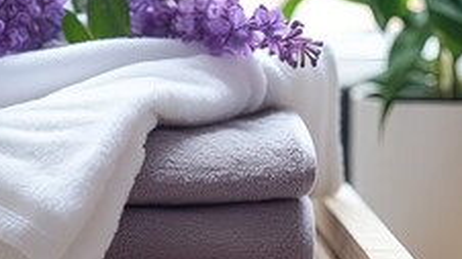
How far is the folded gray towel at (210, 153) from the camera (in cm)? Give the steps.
Endpoints: (138, 173), (316, 162)
Actual span ≈ 11.0 cm
Span in pixels = √((316 - 138)² + (173 - 162)²) = 178 px
Focal length ≈ 1870 px
Depth = focal length · actual span / span in pixels = 1870 · 11.0 / 178 = 115.6 cm
